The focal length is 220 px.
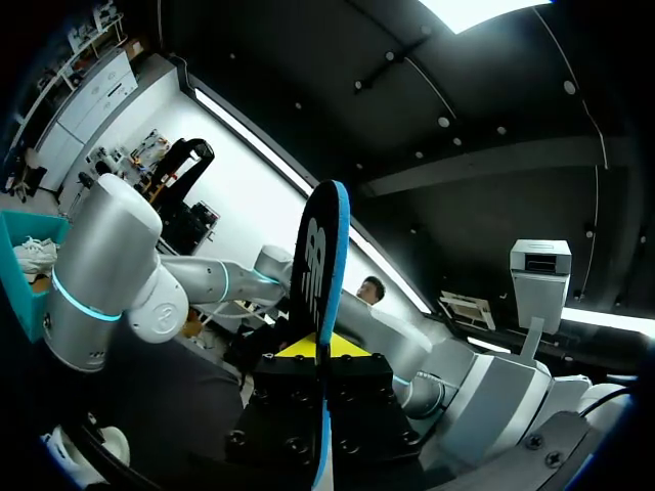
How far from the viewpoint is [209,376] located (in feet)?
2.127

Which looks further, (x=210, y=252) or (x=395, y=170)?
(x=210, y=252)

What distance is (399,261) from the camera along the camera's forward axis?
12.365 feet

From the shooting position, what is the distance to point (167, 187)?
5.993 ft

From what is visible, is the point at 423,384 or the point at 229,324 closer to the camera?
the point at 423,384

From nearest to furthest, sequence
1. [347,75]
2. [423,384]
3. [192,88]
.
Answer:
1. [423,384]
2. [347,75]
3. [192,88]

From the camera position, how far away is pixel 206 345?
2.174 meters

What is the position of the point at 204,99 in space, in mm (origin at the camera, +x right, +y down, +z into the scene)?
(-1776, -2203, 2206)

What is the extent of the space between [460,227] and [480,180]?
933 mm

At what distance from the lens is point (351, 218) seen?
3281mm

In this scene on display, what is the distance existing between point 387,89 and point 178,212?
2.725m

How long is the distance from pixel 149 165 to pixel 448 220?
4.449m

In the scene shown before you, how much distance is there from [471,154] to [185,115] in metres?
3.819

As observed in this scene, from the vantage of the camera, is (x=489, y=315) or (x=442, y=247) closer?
(x=489, y=315)

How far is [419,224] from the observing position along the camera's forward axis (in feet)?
11.023

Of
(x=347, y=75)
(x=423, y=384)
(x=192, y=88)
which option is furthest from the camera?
(x=192, y=88)

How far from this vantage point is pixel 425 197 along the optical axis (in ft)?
9.202

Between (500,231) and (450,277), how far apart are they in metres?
1.808

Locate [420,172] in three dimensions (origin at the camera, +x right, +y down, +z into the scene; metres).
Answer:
(1.011, -0.843, 2.066)

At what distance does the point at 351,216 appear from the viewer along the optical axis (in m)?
3.304

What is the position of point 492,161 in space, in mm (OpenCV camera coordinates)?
(1378, -741, 1279)

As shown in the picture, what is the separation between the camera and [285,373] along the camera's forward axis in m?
0.069

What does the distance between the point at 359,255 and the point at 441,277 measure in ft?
6.062
